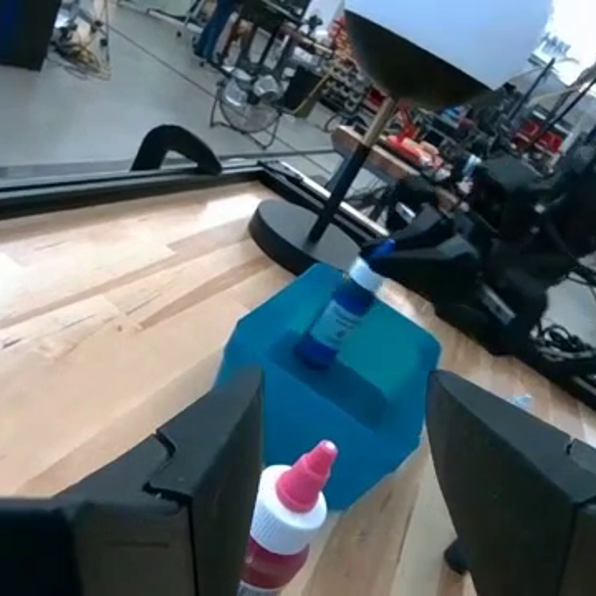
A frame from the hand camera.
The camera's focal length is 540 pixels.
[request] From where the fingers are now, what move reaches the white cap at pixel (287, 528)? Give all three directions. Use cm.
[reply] I can touch the white cap at pixel (287, 528) with my fingertips by moving 1.7 centimeters left, 7.5 centimeters down and 4.4 centimeters forward.
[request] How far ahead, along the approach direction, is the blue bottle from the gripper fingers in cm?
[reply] Along the gripper's pointing direction, the blue bottle lies ahead of the fingertips by 27.4 centimeters.
